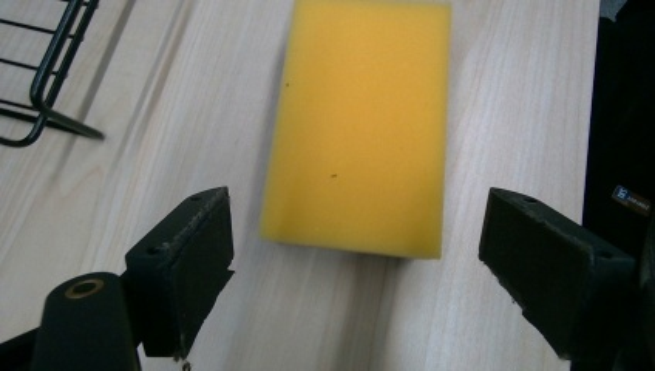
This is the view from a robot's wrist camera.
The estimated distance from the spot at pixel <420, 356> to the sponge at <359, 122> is 10.5 centimeters.
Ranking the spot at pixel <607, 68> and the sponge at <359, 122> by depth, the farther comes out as the spot at pixel <607, 68>.
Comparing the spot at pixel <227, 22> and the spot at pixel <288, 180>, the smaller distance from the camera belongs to the spot at pixel <288, 180>.
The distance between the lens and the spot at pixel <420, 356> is 14.8 centimeters.
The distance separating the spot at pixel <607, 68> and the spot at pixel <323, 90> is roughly 29.1 centimeters.
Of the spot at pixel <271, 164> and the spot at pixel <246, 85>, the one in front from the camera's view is the spot at pixel <271, 164>.
